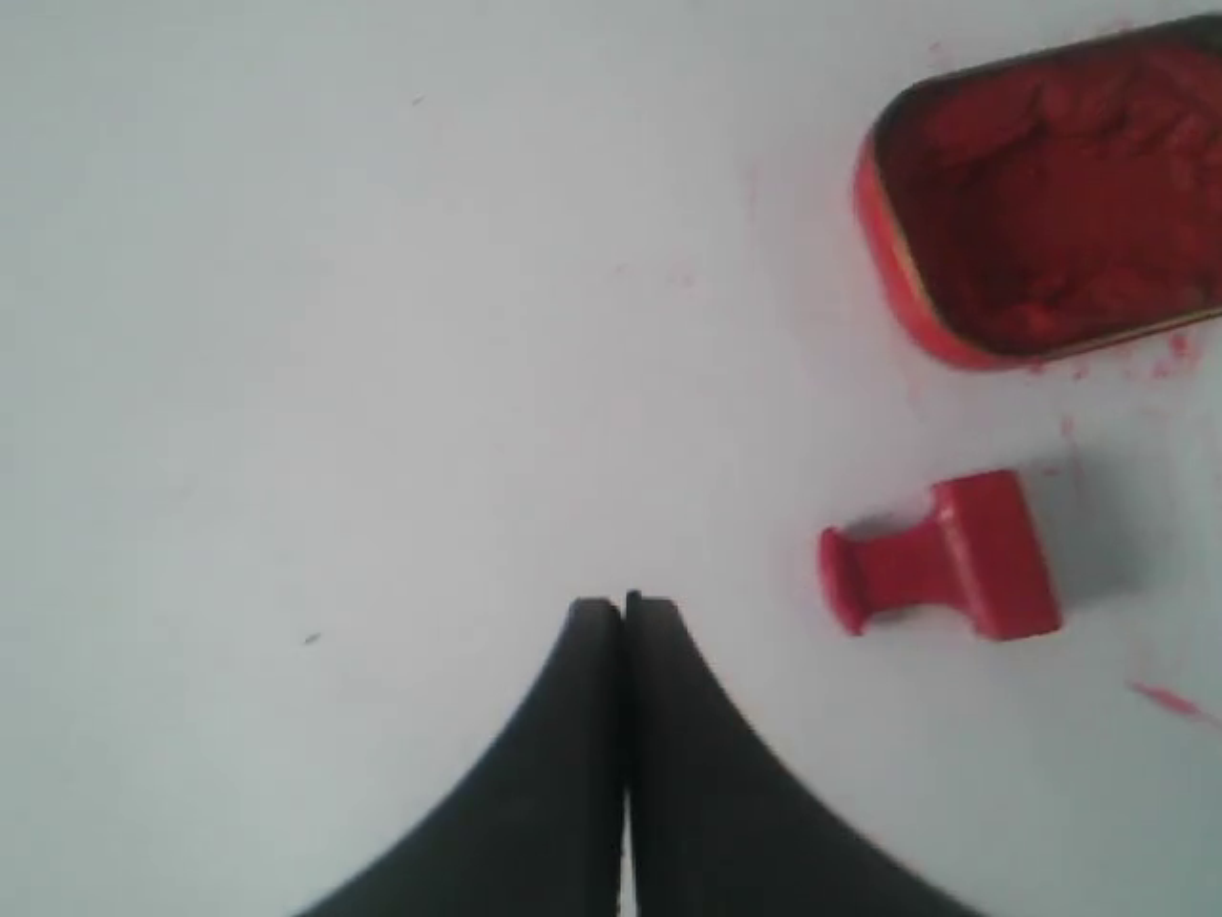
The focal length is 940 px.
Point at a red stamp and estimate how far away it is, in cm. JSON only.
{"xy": [946, 558], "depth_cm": 23.9}
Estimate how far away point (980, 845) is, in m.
0.239
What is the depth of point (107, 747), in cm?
23.7
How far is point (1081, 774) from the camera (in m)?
0.244
